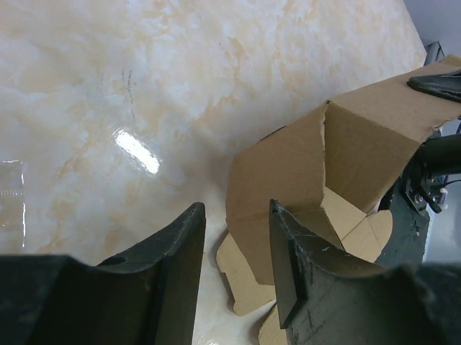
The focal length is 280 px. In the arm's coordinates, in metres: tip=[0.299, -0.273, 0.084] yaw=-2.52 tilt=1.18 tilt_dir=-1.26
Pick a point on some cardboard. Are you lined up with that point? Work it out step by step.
Cardboard: at (252, 295)
Going straight down, the gripper lands at: (181, 215)
Gap right in the image ≈ 0.065 m
Gap up in the image ≈ -0.062 m
Image right, in the arm's axes = (cos(yaw), sin(yaw)) = (cos(-2.52), sin(-2.52)) = (-0.813, -0.582)
Image up, in the arm's axes = (-sin(yaw), cos(yaw)) = (0.582, -0.813)
Move = gap right × image right + gap up × image up = 0.065 × (-0.813, -0.582) + (-0.062) × (0.582, -0.813) = (-0.089, 0.013) m
Goal = tip + move = (0.299, -0.273) + (-0.089, 0.013) = (0.210, -0.260) m
Length of the move = √((-0.089)² + 0.013²) = 0.090 m
Lined up (within 0.02 m)? 0.090 ≥ 0.02, so no
